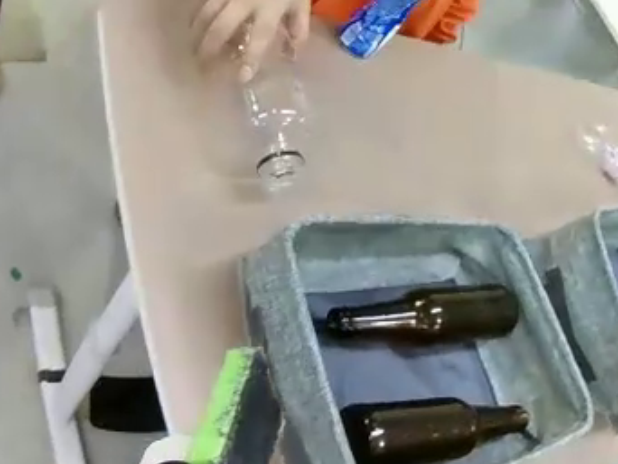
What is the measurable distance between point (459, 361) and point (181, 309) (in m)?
0.274

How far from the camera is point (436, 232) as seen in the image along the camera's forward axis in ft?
1.955

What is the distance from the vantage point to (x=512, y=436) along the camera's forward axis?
0.587m

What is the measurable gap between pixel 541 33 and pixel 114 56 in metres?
2.300

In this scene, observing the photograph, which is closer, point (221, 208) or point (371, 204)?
point (221, 208)

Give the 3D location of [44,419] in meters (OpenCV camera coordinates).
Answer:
(-0.521, 0.366, 1.175)

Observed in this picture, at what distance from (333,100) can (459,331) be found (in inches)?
11.34

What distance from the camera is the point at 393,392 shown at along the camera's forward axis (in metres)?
0.554

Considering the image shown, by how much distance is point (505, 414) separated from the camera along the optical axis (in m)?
0.549

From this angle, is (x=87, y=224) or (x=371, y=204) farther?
(x=87, y=224)

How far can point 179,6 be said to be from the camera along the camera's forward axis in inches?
25.46

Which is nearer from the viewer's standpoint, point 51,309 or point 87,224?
point 51,309

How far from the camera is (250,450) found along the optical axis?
0.125 meters

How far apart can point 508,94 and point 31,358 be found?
101.0 centimetres

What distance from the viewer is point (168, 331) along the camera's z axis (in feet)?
1.588

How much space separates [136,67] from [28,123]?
1.016m

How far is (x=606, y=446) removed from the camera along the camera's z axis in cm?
66.4

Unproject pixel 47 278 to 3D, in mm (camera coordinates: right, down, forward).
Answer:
(-556, 105, 1319)

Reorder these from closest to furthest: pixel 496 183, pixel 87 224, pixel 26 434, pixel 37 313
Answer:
pixel 496 183, pixel 26 434, pixel 37 313, pixel 87 224

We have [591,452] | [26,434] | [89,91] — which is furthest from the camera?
[89,91]

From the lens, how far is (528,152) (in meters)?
0.861

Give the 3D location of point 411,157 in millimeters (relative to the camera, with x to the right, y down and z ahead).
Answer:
(114, -83, 723)

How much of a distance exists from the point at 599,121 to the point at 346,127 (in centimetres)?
58.3
